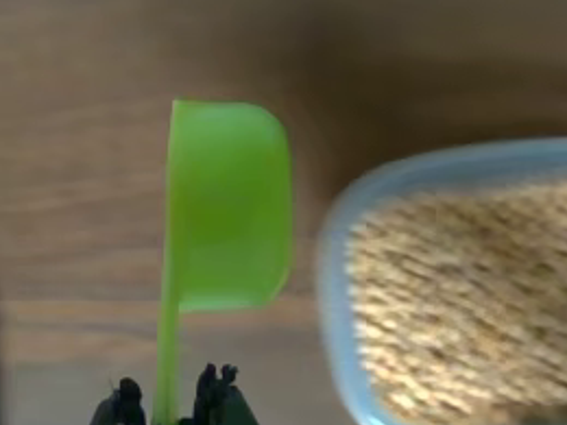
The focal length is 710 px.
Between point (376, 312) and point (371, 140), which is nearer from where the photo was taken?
point (376, 312)

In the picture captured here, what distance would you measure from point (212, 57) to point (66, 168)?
9.6cm

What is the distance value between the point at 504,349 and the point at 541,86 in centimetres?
15.2

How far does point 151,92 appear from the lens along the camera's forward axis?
36.0 cm

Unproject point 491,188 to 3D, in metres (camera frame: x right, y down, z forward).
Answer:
(0.083, -0.010, 0.310)

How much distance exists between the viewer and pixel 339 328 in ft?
0.90

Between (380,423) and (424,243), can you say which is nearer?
(380,423)

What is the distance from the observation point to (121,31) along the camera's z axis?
365mm

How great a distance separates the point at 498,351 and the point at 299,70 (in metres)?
0.17

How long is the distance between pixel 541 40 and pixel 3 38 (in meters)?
0.28

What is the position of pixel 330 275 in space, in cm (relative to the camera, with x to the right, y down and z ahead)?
(1.7, 2.4, 28.0)

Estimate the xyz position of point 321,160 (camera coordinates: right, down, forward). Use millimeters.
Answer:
(17, -26, 364)

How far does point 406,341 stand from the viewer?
0.954 ft

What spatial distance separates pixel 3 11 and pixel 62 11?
32mm

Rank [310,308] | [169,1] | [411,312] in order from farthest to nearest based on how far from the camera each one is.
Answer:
[169,1] > [310,308] > [411,312]

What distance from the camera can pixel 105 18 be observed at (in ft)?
1.20

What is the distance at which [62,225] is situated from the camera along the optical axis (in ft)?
1.12

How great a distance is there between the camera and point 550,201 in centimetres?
31.7

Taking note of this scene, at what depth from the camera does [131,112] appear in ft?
1.17

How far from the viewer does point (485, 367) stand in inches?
11.65

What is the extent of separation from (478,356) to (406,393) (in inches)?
1.35

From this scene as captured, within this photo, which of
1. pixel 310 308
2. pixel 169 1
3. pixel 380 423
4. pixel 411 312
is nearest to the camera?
pixel 380 423

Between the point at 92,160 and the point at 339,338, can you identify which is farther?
the point at 92,160
